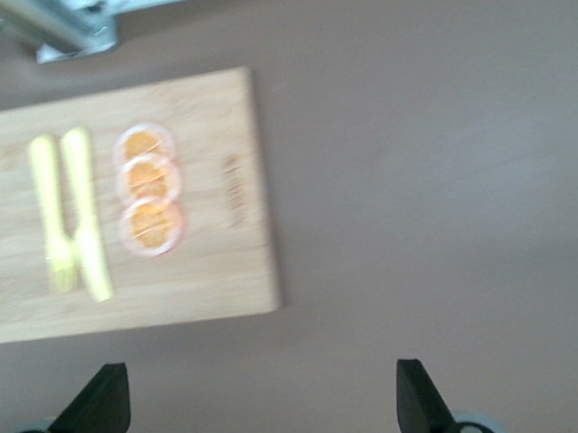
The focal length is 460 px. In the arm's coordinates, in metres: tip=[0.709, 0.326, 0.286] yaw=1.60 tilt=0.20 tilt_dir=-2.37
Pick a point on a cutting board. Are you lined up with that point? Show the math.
Cutting board: pixel (218, 272)
Where the gripper would land: (319, 271)
Offset right in the image ≈ -0.097 m
Offset up in the image ≈ 0.002 m
Image right, in the arm's axes = (cos(yaw), sin(yaw)) = (cos(1.60), sin(1.60)) = (-0.029, 1.000)
Image up, in the arm's axes = (-sin(yaw), cos(yaw)) = (-1.000, -0.029)
Move = offset right · image right + offset up · image up = -0.097 · (-0.029, 1.000) + 0.002 · (-1.000, -0.029) = (0.001, -0.097) m
New position = tip + move = (0.709, 0.326) + (0.001, -0.097) = (0.710, 0.229) m
Length of the move = √(0.001² + (-0.097)²) = 0.097 m
Lined up (within 0.02 m)? 0.097 ≥ 0.02, so no
